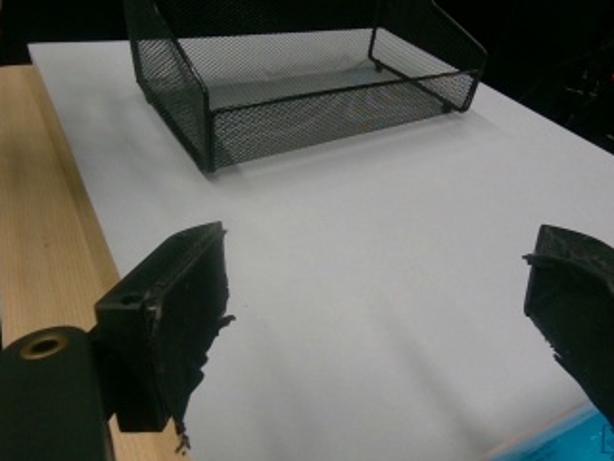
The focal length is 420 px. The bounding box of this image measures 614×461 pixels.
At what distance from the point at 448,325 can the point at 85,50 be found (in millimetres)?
473

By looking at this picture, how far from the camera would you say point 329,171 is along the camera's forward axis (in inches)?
13.97

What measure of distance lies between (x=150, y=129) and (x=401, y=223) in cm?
23.0

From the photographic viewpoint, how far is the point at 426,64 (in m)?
0.48

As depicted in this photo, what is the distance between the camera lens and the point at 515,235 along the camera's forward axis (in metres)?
0.32

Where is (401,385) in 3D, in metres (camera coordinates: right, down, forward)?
(0.051, 0.082, 0.218)

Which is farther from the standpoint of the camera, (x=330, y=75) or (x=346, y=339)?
(x=330, y=75)

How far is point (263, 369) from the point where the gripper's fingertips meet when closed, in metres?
0.13

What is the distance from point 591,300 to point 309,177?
0.926ft

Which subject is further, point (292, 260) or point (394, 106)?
point (394, 106)

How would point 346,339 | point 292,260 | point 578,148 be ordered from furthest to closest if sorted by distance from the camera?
point 578,148
point 292,260
point 346,339

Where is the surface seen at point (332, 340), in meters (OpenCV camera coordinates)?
(0.015, 0.062, 0.234)

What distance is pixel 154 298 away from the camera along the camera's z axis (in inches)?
2.68

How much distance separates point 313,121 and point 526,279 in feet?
0.68

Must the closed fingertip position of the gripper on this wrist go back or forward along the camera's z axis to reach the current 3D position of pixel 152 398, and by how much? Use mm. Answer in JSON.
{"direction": "back", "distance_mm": 41}

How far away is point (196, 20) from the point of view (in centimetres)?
45.8

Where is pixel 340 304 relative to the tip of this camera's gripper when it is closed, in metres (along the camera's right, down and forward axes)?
(0.004, 0.039, 0.142)

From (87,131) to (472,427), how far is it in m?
0.36

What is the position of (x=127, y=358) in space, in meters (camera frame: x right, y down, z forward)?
(-0.029, 0.020, 0.069)

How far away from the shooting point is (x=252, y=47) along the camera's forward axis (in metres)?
0.49

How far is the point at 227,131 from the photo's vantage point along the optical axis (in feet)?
1.01

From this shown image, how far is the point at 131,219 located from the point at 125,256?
0.110ft

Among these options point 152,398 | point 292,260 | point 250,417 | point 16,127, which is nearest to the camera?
point 152,398

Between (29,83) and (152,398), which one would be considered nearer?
(152,398)

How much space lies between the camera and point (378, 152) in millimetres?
387

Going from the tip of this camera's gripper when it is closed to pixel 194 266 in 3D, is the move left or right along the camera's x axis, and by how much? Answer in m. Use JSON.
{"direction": "left", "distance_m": 0.037}

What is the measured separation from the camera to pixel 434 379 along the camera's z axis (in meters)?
0.22
